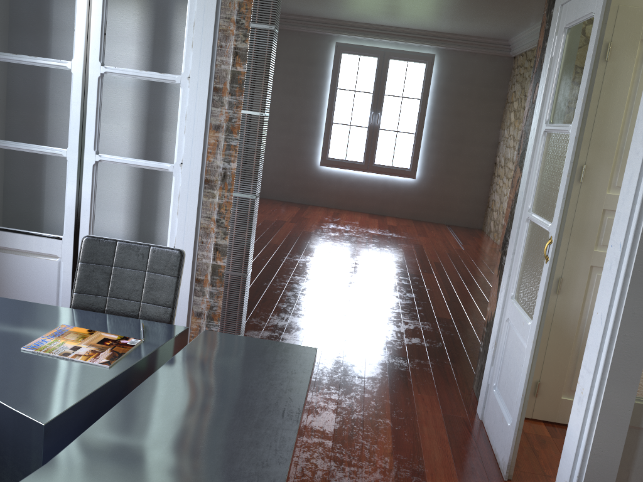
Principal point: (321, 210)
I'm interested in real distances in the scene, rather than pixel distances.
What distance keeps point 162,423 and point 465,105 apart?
822 centimetres

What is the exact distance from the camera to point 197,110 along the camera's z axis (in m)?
2.68

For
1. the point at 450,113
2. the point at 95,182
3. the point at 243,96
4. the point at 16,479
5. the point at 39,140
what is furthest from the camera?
the point at 450,113

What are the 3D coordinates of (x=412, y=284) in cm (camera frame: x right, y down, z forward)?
(89, 73, 546)

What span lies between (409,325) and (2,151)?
302cm

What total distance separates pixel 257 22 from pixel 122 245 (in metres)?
1.18

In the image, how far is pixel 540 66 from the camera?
2933 mm

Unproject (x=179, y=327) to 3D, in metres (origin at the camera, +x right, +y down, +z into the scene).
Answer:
(-0.54, 0.45, 2.11)

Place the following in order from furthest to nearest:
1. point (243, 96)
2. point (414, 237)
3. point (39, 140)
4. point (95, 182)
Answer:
1. point (414, 237)
2. point (39, 140)
3. point (95, 182)
4. point (243, 96)

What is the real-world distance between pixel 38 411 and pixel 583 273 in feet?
8.54

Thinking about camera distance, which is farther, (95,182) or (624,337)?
(95,182)

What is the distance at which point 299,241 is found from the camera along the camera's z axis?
6652mm

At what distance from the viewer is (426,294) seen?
5.19 m

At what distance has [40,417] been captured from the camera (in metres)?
1.44

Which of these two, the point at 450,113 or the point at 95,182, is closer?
the point at 95,182

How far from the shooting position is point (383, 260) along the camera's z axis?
6248mm

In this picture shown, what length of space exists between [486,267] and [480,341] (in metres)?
2.53

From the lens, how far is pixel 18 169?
10.5 feet

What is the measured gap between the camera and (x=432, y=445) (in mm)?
2735

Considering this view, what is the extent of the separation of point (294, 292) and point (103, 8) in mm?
2799

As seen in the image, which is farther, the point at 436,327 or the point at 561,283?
the point at 436,327

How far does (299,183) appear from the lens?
9349 mm

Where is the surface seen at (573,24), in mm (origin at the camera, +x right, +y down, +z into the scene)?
(1138, -836, 2509)
